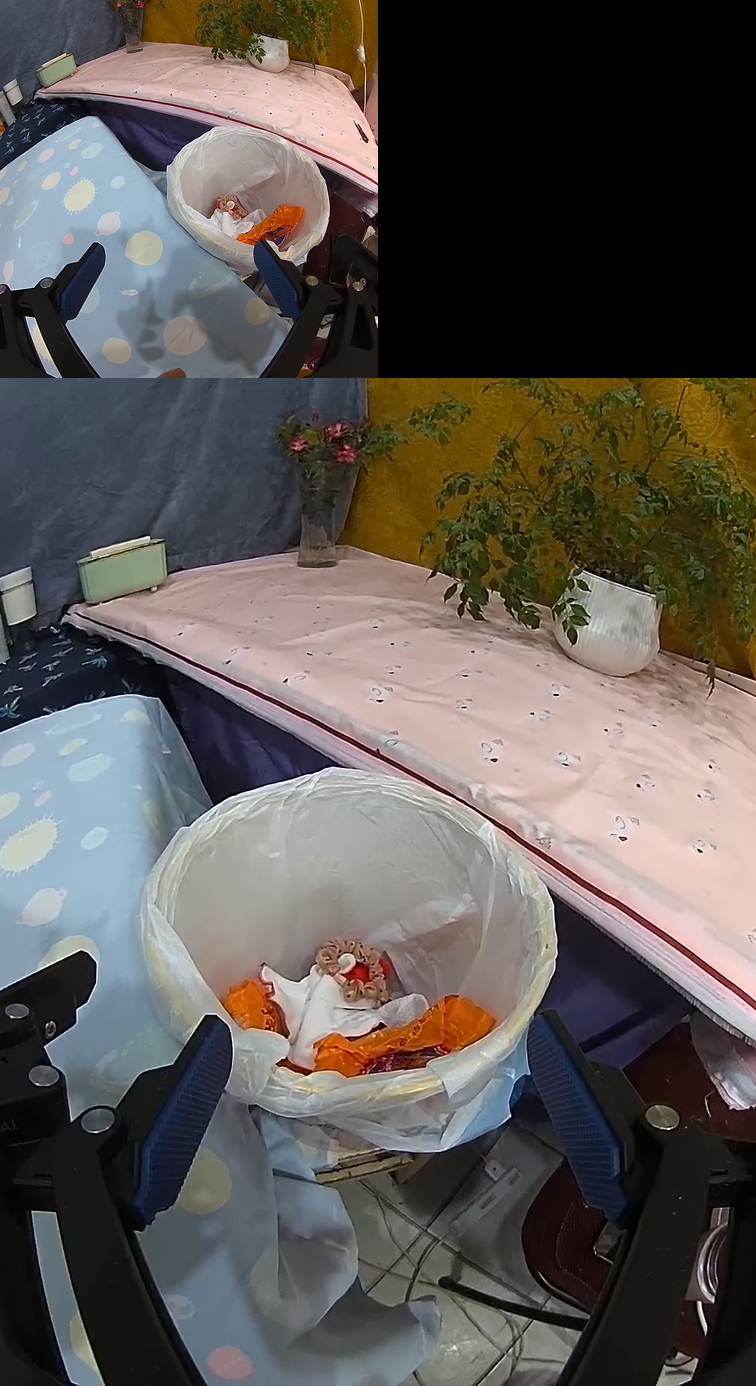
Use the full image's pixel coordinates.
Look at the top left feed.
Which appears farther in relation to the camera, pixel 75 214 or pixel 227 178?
pixel 227 178

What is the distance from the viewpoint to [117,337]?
0.490ft

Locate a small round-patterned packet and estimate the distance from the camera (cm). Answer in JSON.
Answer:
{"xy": [228, 203], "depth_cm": 40.3}

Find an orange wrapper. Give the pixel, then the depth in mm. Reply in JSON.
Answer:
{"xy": [275, 223], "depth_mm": 332}

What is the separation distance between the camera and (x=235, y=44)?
489mm

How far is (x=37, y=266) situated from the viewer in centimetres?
19.1

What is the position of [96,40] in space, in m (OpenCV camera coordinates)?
(-0.535, -0.885, 0.755)

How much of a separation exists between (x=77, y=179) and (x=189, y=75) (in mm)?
417

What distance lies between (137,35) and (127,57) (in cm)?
20.3

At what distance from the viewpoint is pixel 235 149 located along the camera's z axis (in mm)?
359

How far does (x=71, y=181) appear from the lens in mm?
287

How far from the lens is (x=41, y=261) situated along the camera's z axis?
0.197 metres

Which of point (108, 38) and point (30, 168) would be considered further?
point (108, 38)

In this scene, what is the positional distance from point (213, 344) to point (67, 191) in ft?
1.027

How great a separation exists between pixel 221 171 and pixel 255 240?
15.8 centimetres

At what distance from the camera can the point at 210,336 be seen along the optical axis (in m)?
0.154

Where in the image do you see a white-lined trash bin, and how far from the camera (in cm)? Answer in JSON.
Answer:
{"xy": [315, 184], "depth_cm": 26.6}

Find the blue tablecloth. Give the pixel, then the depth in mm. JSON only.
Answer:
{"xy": [54, 203], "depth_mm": 260}

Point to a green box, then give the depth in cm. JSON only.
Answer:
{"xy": [56, 69], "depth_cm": 57.1}

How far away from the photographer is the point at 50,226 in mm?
233

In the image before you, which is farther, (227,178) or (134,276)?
(227,178)

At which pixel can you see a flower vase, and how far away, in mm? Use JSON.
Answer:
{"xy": [133, 31], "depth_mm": 747}

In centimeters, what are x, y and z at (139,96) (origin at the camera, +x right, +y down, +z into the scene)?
(-11.7, -22.6, 40.7)
